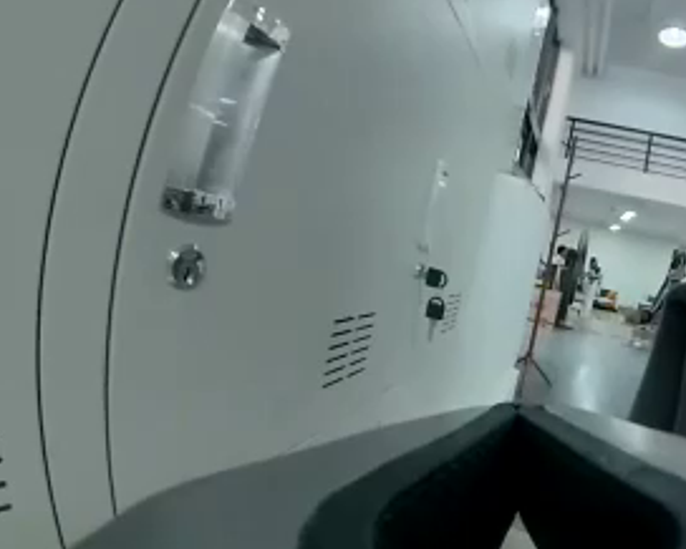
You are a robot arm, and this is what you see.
Say the depth of the spot at <170, 419>. (Unit: centimetres) 20.8 cm
Need the closer of the spot at <326, 175> and the spot at <465, 99> to the camera. the spot at <326, 175>
How do the spot at <321, 346> and the spot at <508, 290> compare, which is closer to the camera? the spot at <321, 346>
How far does the camera sit from the spot at <326, 215>? (Unit: centimetres) 27.5 cm
Where along the depth axis is the spot at <629, 18>, counting from the camera? (Unit: centimetres) 360.8 cm
